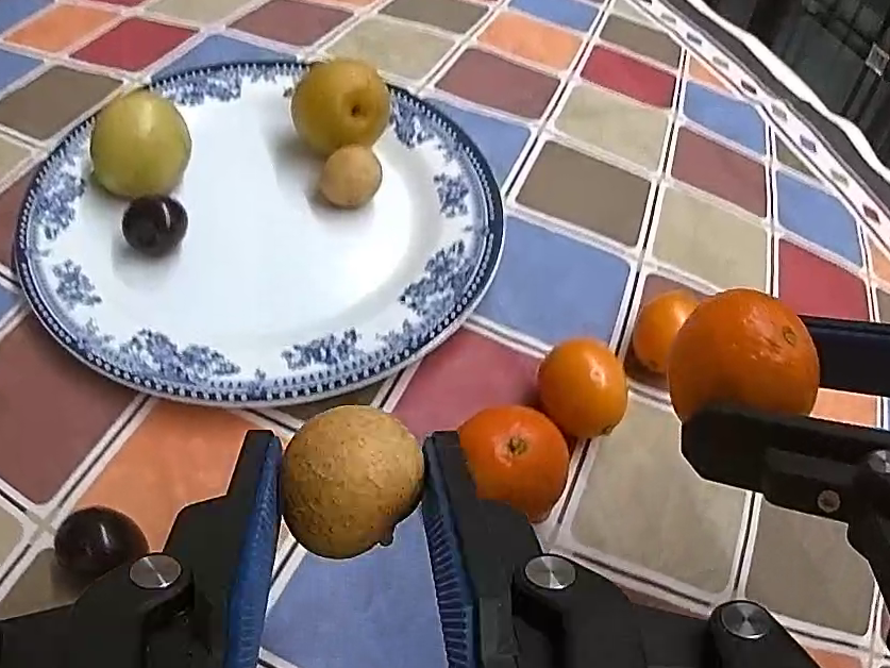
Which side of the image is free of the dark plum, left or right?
right

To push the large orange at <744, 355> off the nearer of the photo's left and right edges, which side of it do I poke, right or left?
left

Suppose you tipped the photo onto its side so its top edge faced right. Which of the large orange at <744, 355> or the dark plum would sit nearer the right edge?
the large orange

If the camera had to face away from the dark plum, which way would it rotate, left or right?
right

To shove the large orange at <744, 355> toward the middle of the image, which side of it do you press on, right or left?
right

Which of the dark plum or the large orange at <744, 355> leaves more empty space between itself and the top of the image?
the dark plum

